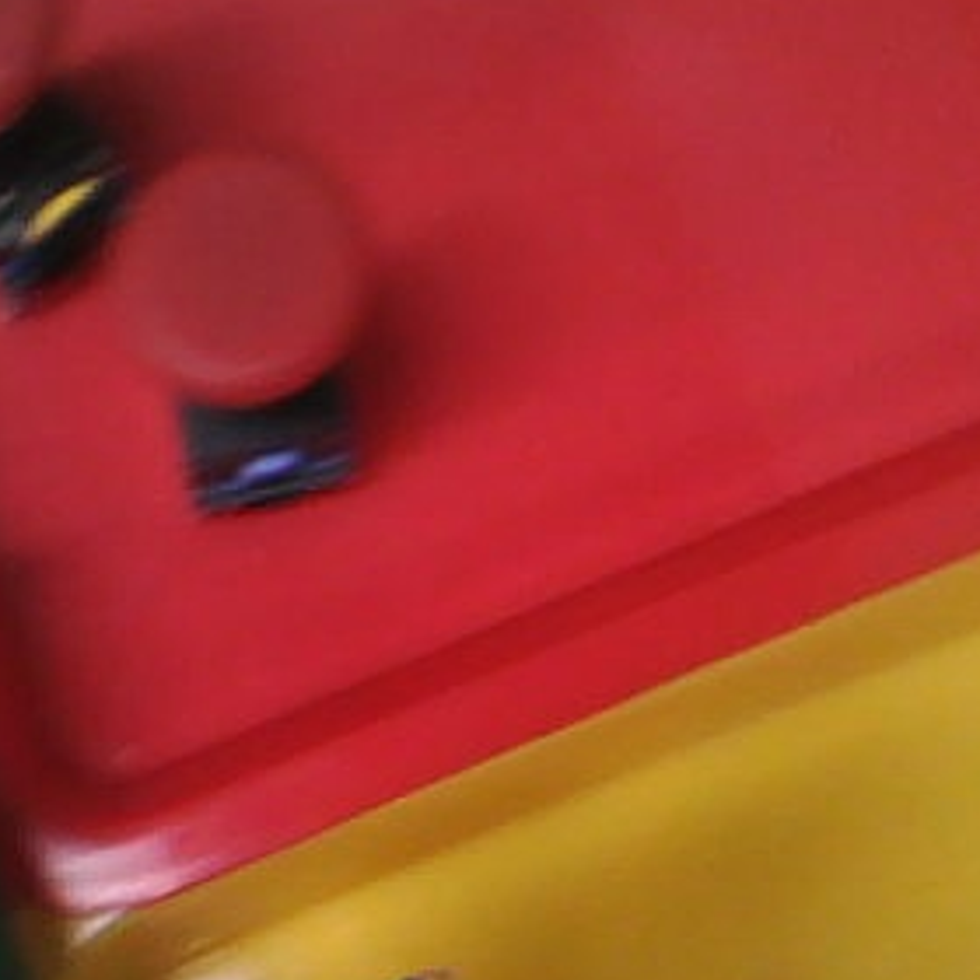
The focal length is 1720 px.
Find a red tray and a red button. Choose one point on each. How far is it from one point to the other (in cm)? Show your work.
Red tray: at (824, 243), depth ~ 32.8 cm
Red button: at (239, 253), depth ~ 25.1 cm
Offset in the image plane ~ 11.0 cm
Depth offset = 32.8 - 25.1 = 7.7 cm
Total distance = sqrt(offset in the image plane**2 + depth offset**2) = sqrt(11.0**2 + 7.7**2) = 13.4 cm
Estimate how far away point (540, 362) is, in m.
0.324
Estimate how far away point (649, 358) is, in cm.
32.4
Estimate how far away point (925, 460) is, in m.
0.314
